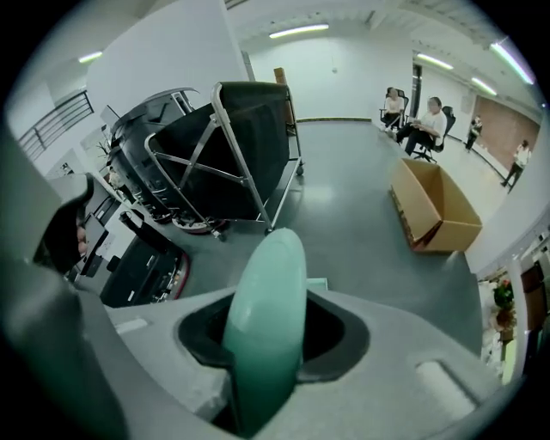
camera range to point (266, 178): 64 centimeters
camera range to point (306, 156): 152 centimeters
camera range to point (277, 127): 65 centimeters
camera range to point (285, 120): 76 centimeters
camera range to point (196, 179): 53 centimeters
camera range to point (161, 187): 72 centimeters
